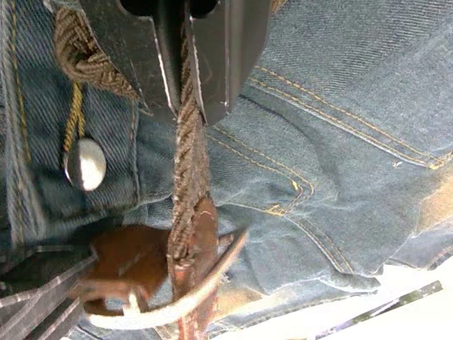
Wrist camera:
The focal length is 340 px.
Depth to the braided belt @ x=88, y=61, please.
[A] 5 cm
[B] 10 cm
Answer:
[B] 10 cm
